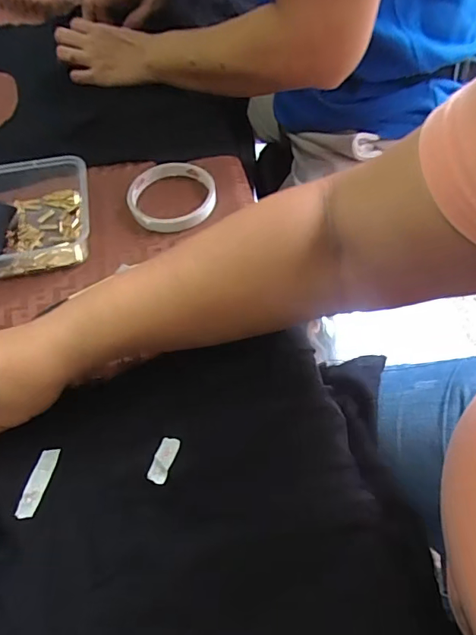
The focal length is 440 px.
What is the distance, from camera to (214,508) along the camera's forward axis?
280 mm

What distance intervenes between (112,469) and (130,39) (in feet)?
1.82

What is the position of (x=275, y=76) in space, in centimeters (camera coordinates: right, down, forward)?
(3.9, -24.6, 49.5)

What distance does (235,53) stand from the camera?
50.1 centimetres

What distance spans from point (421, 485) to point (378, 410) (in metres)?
0.09

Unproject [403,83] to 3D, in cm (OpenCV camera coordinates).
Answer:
(20.3, -28.2, 58.2)

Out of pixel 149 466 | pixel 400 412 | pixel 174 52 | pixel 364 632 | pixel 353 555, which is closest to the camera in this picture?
pixel 364 632

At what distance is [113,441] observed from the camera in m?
0.31

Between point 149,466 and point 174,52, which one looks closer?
point 149,466

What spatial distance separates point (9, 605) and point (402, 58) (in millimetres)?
655

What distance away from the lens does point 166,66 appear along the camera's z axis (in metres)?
0.58

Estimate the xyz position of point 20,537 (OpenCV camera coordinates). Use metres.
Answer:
(-0.140, 0.143, 0.273)

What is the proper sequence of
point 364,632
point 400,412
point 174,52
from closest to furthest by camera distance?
point 364,632
point 400,412
point 174,52

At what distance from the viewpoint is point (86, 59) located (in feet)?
2.02

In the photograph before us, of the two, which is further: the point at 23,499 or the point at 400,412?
the point at 400,412

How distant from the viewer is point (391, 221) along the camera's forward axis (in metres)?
0.25

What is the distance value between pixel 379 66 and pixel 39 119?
0.42 meters

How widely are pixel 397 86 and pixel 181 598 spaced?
0.61 meters

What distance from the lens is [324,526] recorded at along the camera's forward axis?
27.6 cm

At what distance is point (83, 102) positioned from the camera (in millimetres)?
591

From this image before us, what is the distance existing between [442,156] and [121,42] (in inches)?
21.16

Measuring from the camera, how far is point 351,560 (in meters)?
0.26

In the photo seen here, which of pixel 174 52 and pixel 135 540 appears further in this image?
pixel 174 52
